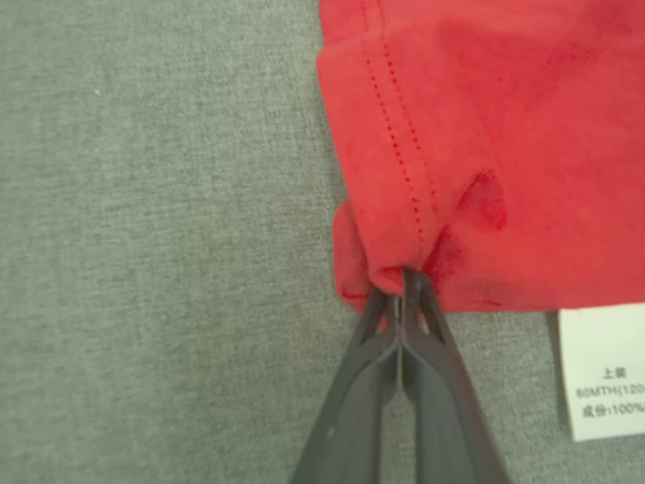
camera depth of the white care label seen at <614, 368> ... 0.09 m.
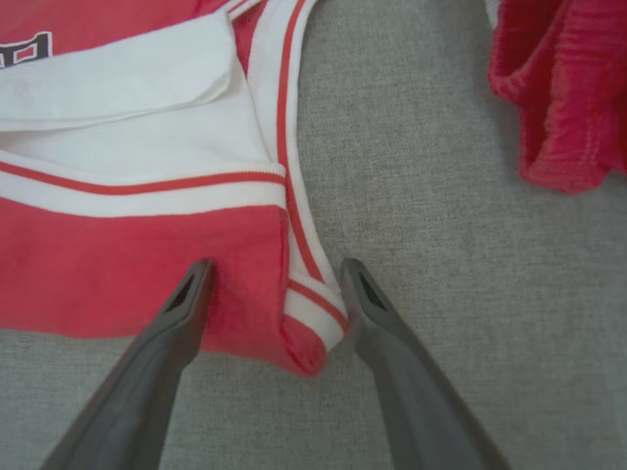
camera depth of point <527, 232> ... 0.11 m.
